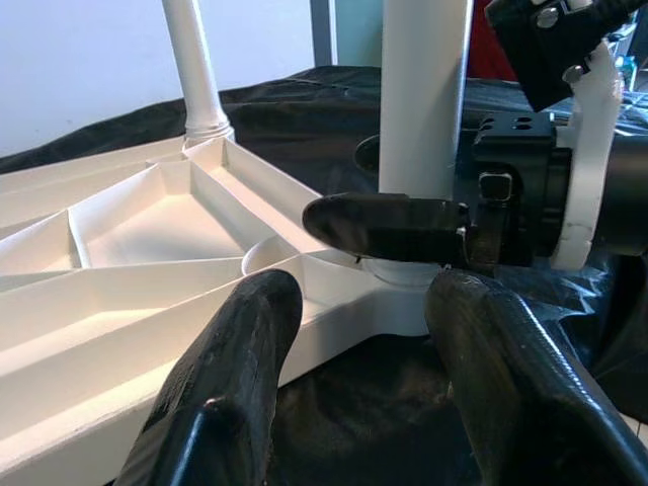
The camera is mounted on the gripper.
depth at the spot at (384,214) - 6.5 in
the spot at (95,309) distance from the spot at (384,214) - 6.1 in
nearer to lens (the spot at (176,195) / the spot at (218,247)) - the spot at (218,247)
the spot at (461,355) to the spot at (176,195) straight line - 12.5 in
